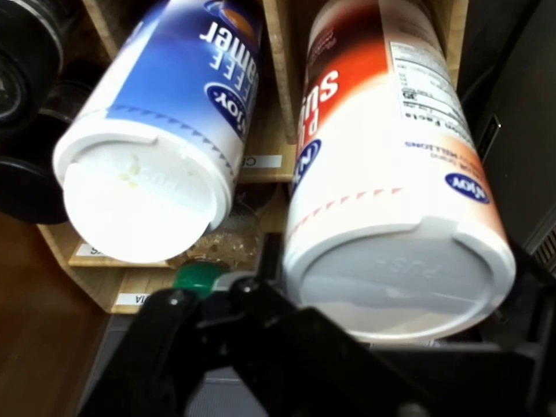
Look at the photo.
Now determine: point (372, 319) or point (105, 326), which is farther from the camera? point (105, 326)
Depth check: is point (452, 47) in front of point (293, 307) from the camera's point of view? no
what is the distance from camera to point (548, 39) minus the distance to point (432, 319) 91 millimetres
Checking: how far is point (74, 351) from my camera right now? 394 millimetres
What is the direct line distance between point (293, 307) and point (372, 319)? 54 millimetres
Let me check the distance from point (74, 351) to point (432, 319). 355 millimetres
